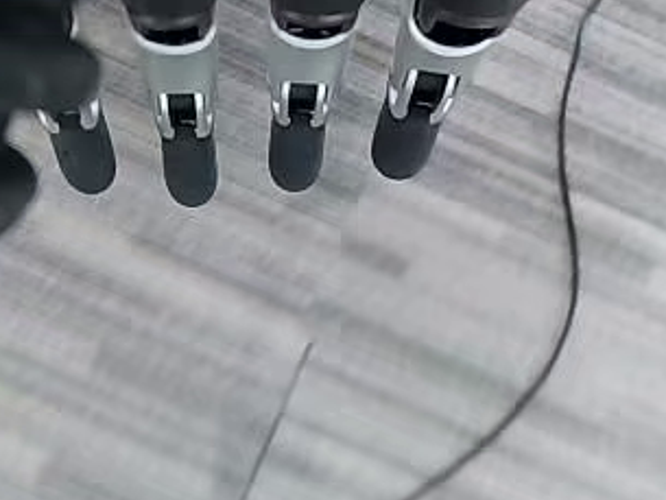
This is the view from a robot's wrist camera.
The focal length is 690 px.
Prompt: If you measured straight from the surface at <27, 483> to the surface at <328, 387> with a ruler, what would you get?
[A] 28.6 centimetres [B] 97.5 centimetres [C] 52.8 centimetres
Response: A

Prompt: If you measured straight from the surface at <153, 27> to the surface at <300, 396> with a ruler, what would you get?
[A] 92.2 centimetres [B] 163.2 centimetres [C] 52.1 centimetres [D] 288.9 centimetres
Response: C

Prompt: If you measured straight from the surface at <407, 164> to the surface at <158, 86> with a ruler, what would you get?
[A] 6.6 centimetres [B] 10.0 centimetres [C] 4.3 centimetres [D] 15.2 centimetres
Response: A

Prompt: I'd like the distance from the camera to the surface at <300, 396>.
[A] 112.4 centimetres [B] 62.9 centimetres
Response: B

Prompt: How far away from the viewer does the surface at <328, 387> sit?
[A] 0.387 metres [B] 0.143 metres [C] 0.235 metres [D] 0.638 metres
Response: D

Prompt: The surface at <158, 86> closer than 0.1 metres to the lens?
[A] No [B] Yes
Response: A

